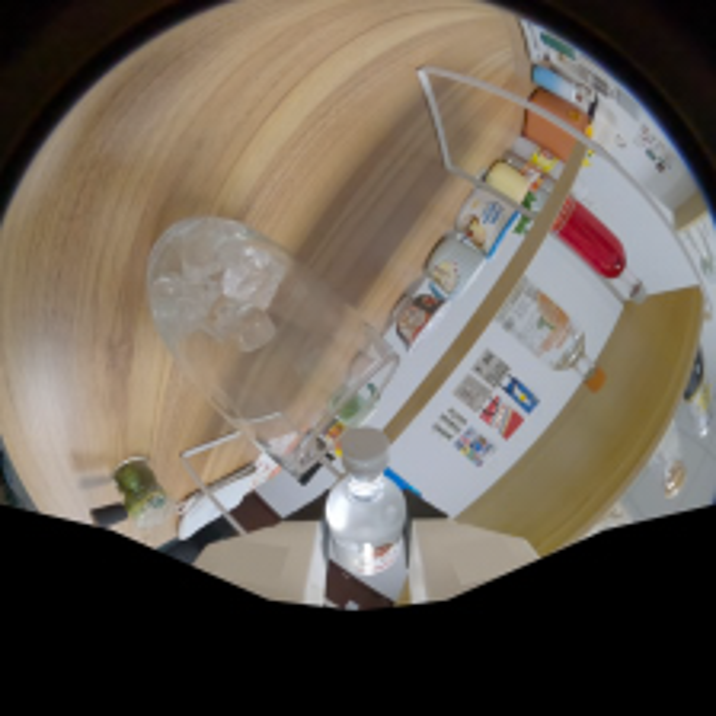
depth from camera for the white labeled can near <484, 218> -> 453 millimetres
